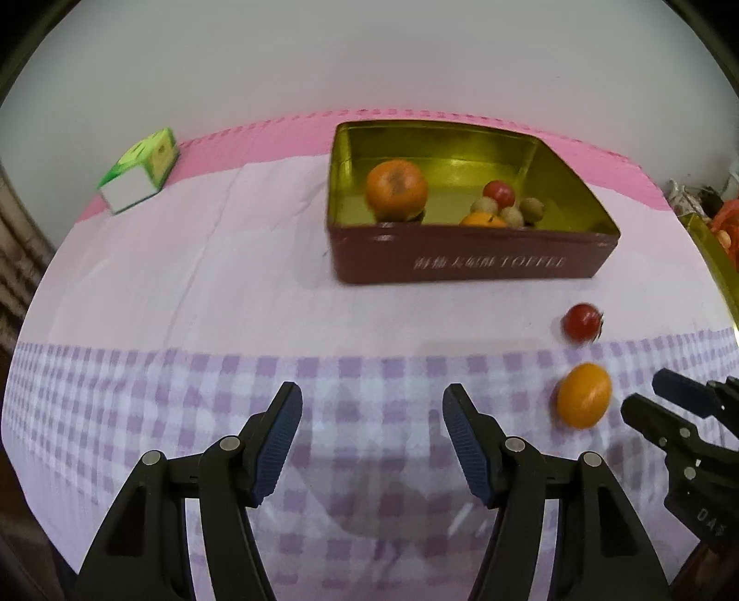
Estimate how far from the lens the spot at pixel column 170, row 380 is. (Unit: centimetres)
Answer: The spot at pixel column 170, row 380 sits about 15.5 centimetres away.
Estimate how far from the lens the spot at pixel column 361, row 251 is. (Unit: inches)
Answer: Maybe 6.5 inches.
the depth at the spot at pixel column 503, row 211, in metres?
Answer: Roughly 0.203 metres from the viewpoint.
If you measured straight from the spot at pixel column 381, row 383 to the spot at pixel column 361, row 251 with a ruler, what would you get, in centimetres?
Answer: Best guess: 7.8 centimetres.
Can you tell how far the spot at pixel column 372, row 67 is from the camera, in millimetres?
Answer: The spot at pixel column 372, row 67 sits about 308 millimetres away.
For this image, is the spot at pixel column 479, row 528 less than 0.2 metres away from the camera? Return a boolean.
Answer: true
